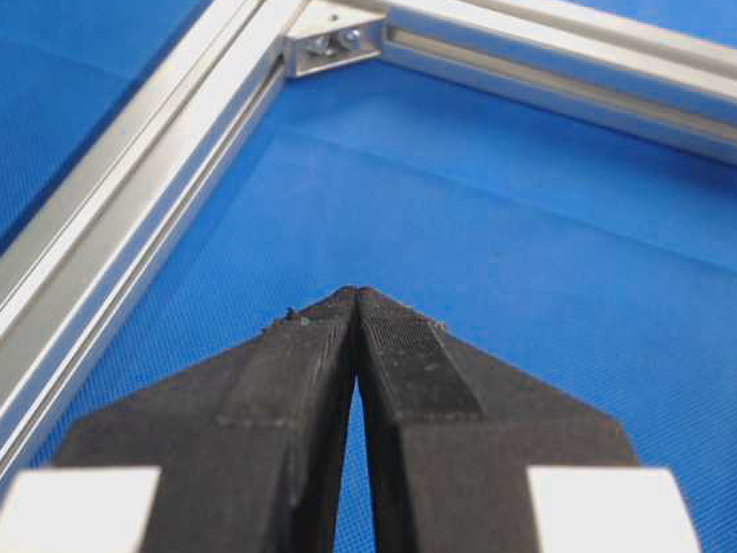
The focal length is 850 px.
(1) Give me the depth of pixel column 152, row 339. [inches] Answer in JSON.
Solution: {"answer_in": 9.8}
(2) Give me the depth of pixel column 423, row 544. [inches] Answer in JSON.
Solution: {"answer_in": 2.5}
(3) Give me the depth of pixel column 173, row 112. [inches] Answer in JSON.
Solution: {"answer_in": 10.8}
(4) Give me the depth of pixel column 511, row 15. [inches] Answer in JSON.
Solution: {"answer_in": 12.2}
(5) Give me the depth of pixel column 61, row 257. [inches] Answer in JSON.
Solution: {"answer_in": 9.2}
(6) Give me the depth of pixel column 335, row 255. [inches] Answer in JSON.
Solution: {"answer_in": 10.7}
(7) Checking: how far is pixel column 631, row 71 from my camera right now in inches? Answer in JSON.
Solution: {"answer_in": 11.4}
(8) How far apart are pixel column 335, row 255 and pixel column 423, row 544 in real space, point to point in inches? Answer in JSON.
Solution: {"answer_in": 8.3}
